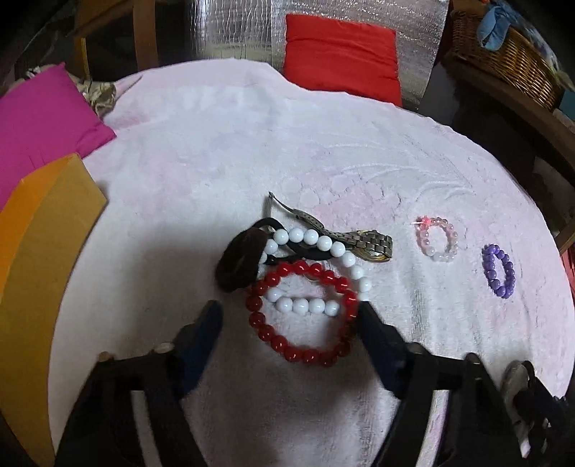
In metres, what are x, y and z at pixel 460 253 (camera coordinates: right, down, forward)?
(0.152, 0.006, 0.149)

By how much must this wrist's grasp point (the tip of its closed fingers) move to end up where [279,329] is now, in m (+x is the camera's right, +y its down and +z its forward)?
(-0.004, 0.010, -0.015)

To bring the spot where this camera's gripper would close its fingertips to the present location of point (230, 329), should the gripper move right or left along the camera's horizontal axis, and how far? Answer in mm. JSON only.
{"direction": "left", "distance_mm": 31}

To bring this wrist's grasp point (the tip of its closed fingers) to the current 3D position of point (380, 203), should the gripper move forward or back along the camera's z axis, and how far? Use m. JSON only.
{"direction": "forward", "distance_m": 0.044}

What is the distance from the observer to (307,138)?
0.24 meters

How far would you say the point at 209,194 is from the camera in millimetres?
174

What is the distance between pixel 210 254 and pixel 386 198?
152 millimetres

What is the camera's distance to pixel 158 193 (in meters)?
0.17

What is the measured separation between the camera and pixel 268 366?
10.3 cm

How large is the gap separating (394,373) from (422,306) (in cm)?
7.7

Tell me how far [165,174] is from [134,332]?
0.508 feet

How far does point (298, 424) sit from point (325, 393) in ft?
0.07

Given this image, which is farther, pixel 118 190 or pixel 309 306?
pixel 118 190

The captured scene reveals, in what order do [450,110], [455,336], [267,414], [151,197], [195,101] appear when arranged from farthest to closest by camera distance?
1. [450,110]
2. [195,101]
3. [151,197]
4. [455,336]
5. [267,414]

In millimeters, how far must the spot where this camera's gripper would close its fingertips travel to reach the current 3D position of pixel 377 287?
59

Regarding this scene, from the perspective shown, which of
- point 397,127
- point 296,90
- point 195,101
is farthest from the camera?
point 296,90

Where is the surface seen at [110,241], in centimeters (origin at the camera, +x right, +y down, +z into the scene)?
(-14.5, -0.4, 13.9)

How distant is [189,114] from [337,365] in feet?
1.38

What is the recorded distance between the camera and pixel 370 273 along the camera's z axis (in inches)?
5.44

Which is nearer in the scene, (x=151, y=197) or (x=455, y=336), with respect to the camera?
(x=455, y=336)

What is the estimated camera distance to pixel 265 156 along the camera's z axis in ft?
0.69

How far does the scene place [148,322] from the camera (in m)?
0.11

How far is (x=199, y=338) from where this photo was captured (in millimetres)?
81

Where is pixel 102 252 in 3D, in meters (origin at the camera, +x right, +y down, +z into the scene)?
(-0.150, 0.005, 0.133)

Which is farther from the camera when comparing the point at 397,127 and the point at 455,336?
the point at 397,127

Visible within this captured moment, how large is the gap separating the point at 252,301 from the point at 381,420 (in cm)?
10.1

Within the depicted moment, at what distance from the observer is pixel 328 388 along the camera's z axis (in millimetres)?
96
